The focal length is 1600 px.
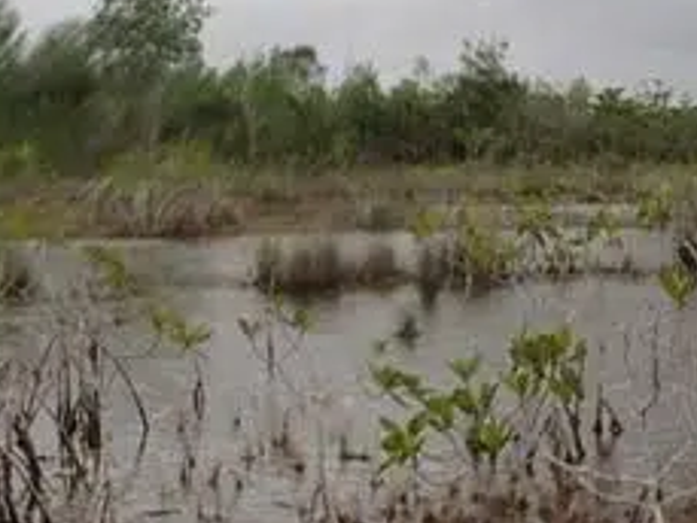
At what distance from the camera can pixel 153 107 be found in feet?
169

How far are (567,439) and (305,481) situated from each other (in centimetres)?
187

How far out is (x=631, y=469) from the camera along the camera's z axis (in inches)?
405

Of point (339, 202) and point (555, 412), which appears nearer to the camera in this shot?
point (555, 412)

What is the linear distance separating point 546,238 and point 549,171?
22.7 meters

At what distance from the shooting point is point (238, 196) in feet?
128

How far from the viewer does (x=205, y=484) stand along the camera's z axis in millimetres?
10445

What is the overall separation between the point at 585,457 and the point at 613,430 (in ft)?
3.36

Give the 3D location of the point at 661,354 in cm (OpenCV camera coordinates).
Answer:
(294, 88, 1485)

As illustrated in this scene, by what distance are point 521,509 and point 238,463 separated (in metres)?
2.37

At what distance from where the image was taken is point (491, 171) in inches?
1846

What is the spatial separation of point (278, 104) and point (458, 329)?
121ft

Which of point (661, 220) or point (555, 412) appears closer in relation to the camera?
point (555, 412)

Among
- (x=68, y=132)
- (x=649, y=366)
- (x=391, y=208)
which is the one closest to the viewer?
(x=649, y=366)

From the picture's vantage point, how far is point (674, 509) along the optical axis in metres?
8.90

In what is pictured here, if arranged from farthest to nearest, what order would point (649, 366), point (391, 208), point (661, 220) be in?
1. point (391, 208)
2. point (661, 220)
3. point (649, 366)

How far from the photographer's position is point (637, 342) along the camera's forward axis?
15643 millimetres

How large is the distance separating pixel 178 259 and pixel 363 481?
17232 millimetres

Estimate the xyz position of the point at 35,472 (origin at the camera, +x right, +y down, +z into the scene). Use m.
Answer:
(-1.68, 1.16, 9.20)

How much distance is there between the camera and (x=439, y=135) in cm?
5490

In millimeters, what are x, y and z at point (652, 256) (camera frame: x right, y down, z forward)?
(4968, -83, 25895)

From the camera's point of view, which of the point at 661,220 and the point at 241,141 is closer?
the point at 661,220

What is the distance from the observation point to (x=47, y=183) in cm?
3949
